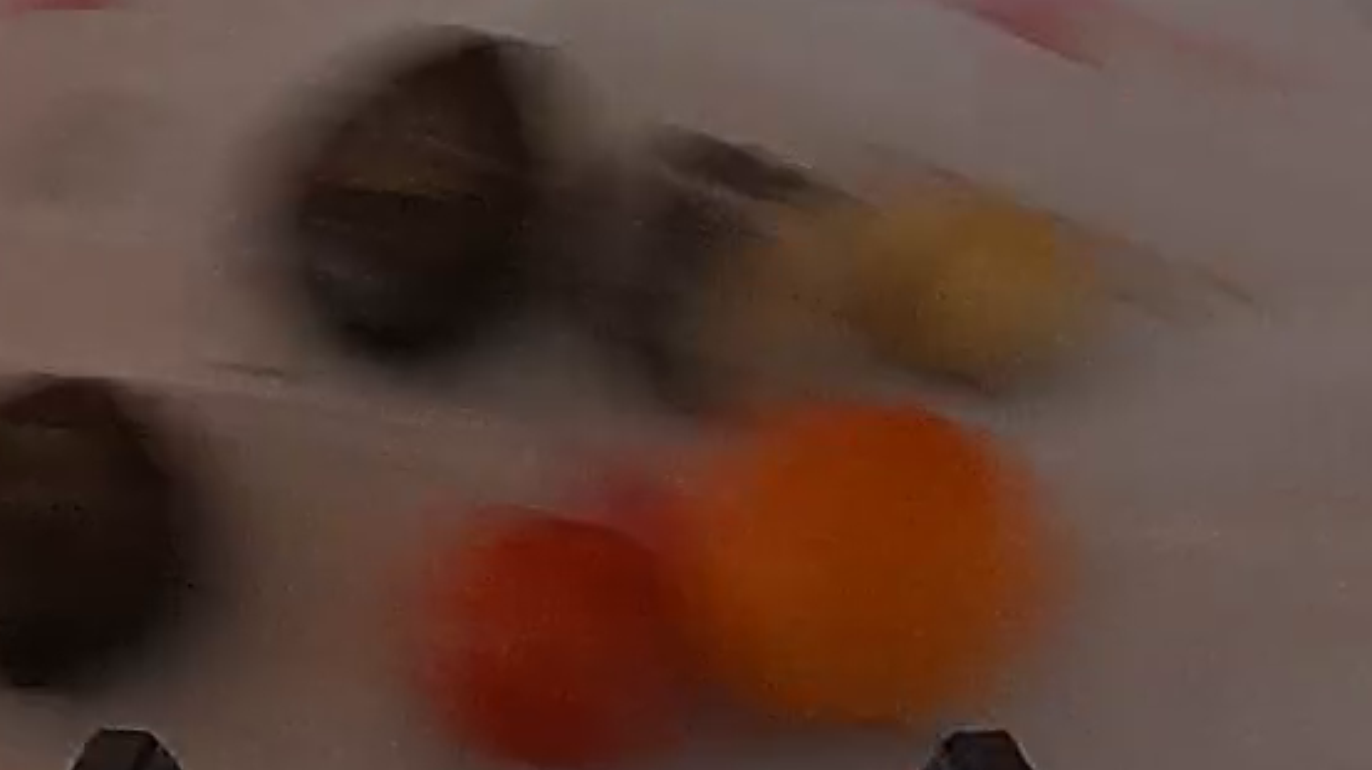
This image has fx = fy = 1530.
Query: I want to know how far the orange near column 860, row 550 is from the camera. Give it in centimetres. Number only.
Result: 15.4
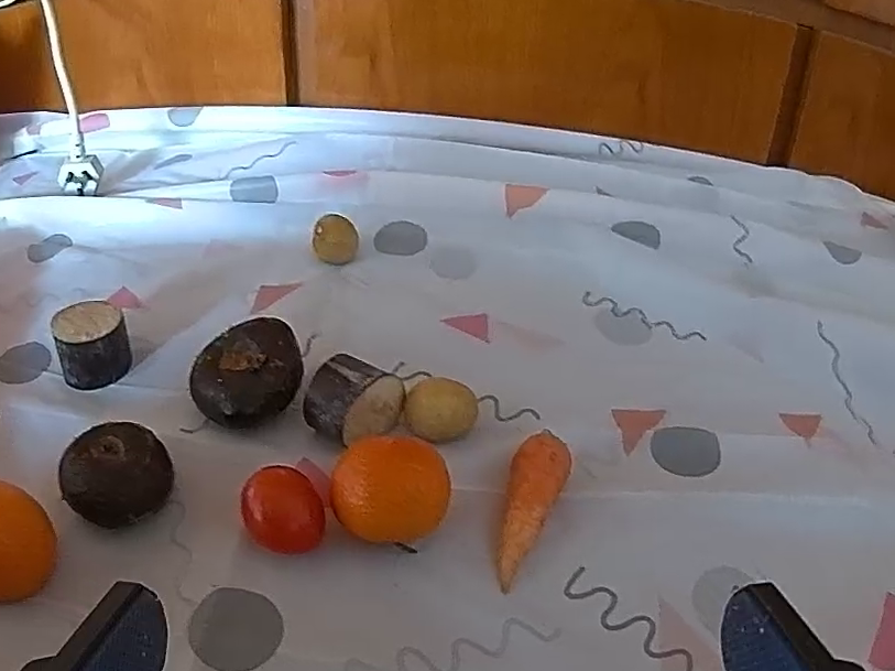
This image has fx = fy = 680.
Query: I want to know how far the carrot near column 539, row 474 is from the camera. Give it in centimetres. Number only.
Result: 23.6
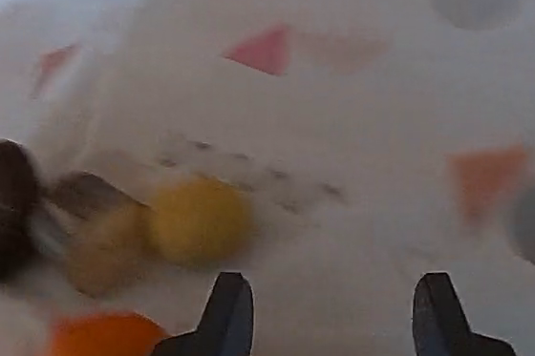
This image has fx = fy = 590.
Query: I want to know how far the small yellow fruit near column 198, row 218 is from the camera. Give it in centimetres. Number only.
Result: 15.8
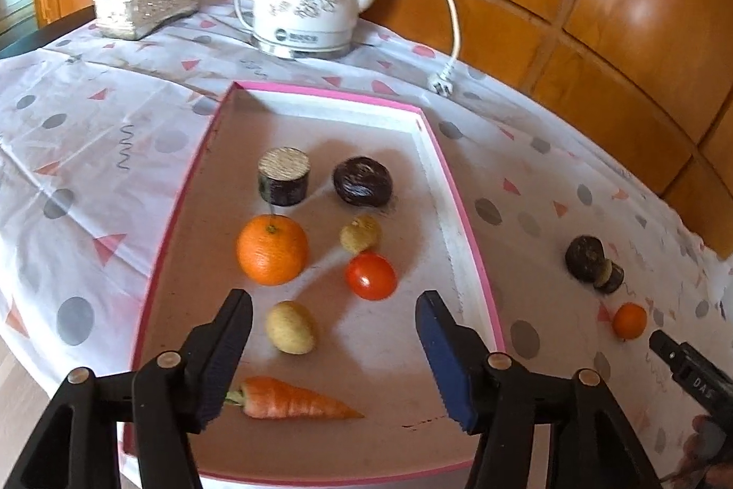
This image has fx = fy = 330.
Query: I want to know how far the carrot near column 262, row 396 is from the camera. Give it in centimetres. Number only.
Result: 12.6
